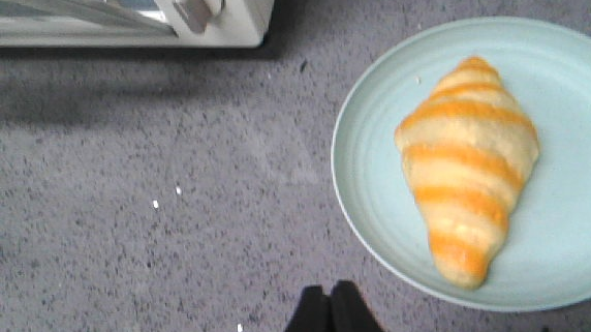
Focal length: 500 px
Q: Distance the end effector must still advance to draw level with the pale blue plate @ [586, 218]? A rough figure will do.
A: ~7 in.
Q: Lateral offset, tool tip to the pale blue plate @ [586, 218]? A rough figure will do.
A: Right: 6 in.
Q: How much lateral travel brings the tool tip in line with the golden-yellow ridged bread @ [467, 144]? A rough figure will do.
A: Right: 3 in.
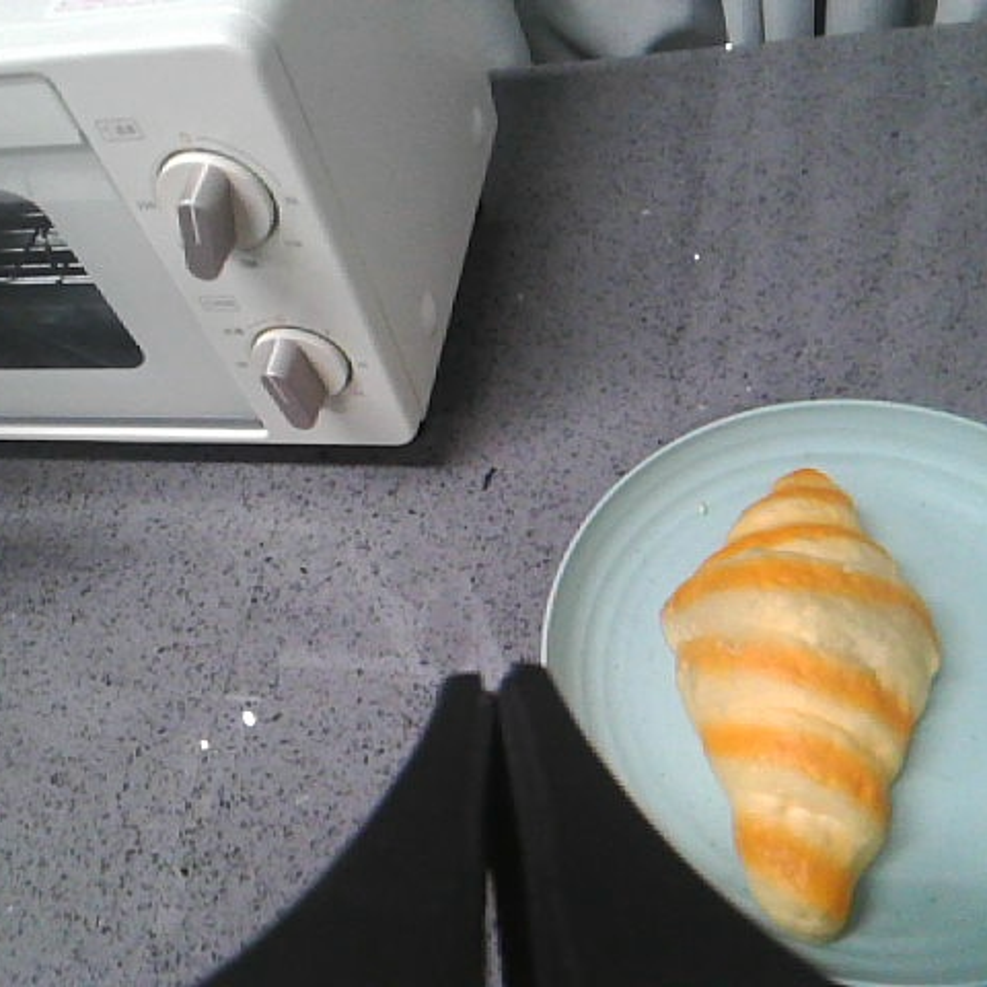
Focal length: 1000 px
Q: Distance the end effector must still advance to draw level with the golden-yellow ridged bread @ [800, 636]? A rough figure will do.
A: ~6 in.
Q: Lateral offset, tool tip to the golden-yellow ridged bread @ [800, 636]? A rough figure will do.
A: Right: 4 in.
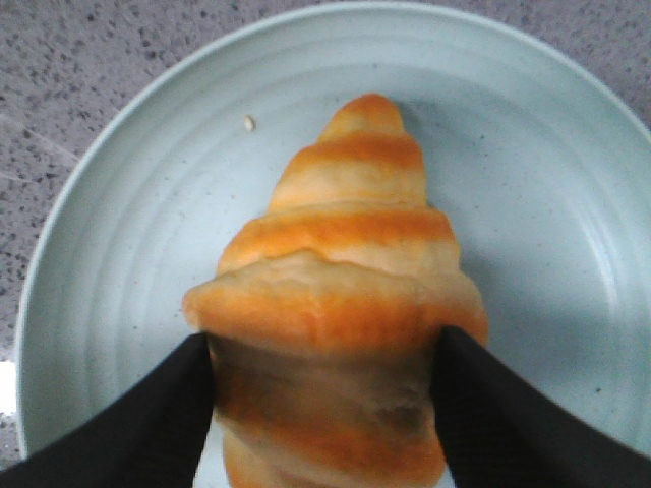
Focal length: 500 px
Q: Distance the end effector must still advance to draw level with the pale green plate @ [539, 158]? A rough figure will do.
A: ~3 in.
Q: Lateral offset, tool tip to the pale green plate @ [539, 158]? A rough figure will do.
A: Right: 3 in.
